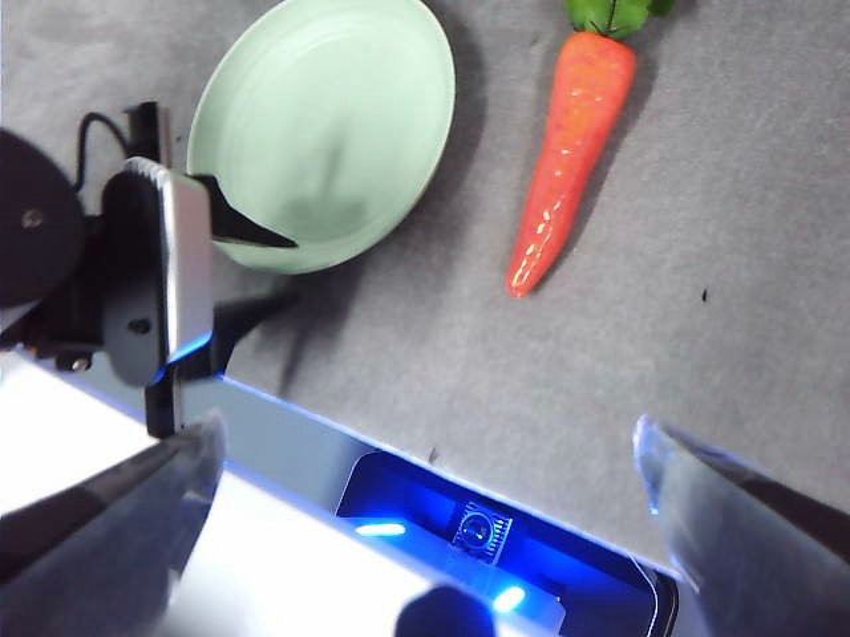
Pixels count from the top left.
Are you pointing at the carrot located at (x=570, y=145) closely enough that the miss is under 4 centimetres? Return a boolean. False
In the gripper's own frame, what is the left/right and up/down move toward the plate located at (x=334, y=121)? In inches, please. left 2.7, then up 1.9
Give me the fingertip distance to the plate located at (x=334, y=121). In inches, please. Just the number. 12.9
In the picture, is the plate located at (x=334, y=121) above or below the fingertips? Above
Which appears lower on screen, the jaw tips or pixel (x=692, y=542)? Pixel (x=692, y=542)
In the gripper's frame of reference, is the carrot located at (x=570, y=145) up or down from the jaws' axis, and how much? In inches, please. up 1.7
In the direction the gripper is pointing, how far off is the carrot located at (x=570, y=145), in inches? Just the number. 7.9
